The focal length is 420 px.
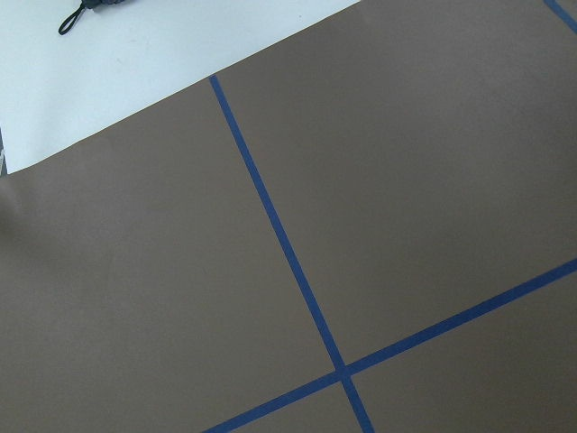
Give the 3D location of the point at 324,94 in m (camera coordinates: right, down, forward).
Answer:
(0.042, -0.151, 0.507)

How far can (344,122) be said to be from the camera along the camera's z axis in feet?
1.602

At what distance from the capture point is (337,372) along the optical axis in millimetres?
400

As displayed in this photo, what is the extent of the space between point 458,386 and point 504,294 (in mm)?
96

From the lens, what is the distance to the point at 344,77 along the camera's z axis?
50.9cm

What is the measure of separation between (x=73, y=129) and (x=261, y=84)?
365 mm

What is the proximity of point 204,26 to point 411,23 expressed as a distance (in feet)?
1.215

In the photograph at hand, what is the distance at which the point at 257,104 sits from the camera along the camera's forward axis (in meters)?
0.521

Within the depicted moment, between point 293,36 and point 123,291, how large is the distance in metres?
0.379

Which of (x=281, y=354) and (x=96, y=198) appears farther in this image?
(x=96, y=198)

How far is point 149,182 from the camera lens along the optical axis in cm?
51.5

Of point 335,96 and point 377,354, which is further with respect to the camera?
point 335,96

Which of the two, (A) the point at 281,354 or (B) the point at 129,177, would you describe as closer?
(A) the point at 281,354

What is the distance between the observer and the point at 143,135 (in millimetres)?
540

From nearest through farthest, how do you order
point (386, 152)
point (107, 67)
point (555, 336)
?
point (555, 336) < point (386, 152) < point (107, 67)

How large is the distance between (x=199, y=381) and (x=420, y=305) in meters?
0.232

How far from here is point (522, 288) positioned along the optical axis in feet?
1.285

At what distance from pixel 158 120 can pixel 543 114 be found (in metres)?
0.451

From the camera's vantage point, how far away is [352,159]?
0.471 meters

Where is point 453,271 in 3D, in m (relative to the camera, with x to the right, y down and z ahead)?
(0.161, 0.051, 0.409)

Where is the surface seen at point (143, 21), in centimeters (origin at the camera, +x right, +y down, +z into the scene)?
(-26.0, -35.5, 75.1)

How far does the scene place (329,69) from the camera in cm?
51.7

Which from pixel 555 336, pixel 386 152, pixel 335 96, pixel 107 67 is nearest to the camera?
pixel 555 336
